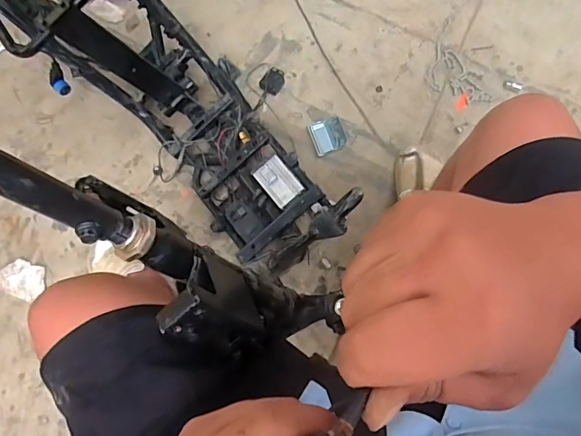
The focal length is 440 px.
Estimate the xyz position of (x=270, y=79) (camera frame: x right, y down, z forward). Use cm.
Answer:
(-4.6, -34.4, 110.7)

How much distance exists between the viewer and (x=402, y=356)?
0.15 meters

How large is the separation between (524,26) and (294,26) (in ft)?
1.98

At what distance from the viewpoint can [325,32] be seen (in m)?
1.16

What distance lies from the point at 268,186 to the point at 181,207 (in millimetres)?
242

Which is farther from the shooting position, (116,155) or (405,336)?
(116,155)

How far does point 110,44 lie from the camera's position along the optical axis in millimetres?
828

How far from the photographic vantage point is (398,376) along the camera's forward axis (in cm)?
14.9

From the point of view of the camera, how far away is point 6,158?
1.111ft

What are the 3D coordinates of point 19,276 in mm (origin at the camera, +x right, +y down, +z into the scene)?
(-595, 130, 1035)

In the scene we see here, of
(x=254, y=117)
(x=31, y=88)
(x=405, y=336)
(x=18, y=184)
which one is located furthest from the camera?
(x=31, y=88)

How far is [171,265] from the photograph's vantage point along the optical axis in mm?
441

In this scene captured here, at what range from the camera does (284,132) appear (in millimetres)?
1077

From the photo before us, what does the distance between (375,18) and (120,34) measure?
0.68 meters

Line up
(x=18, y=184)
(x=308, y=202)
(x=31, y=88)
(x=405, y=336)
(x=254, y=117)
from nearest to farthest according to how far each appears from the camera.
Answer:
(x=405, y=336)
(x=18, y=184)
(x=308, y=202)
(x=254, y=117)
(x=31, y=88)

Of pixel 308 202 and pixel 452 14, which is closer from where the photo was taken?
pixel 308 202

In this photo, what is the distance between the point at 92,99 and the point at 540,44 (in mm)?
1156

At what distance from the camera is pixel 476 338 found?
0.486 ft

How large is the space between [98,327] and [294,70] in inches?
34.49

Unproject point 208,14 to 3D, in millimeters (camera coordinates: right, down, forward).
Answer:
(-222, -560, 1240)

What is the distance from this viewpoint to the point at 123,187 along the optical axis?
108.4 cm

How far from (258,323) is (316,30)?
94.0 centimetres

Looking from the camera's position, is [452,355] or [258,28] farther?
[258,28]
